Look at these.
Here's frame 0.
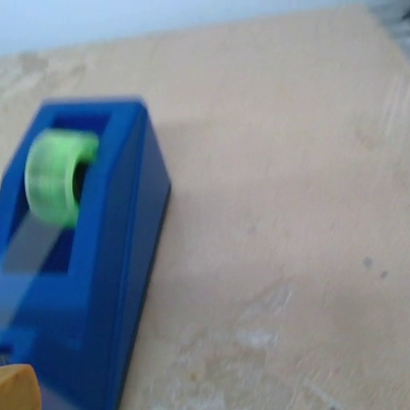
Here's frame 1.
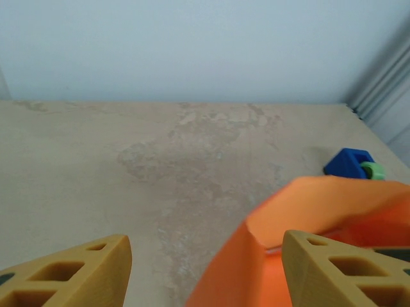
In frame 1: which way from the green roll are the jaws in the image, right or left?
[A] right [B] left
[B] left

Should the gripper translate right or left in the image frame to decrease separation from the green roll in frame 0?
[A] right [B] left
[B] left

